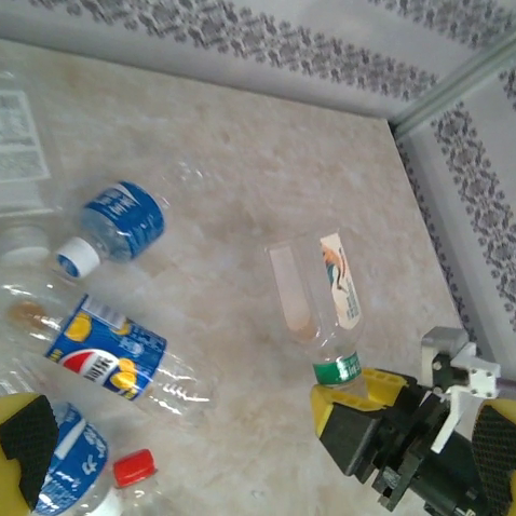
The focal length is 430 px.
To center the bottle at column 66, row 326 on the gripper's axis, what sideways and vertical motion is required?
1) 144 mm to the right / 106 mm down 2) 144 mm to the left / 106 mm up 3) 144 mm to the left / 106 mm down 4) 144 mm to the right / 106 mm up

3

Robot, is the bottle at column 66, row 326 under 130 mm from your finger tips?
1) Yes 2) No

2

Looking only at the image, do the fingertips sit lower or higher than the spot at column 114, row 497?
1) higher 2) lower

1

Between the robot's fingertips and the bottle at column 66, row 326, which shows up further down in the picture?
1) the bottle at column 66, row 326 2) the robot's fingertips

2

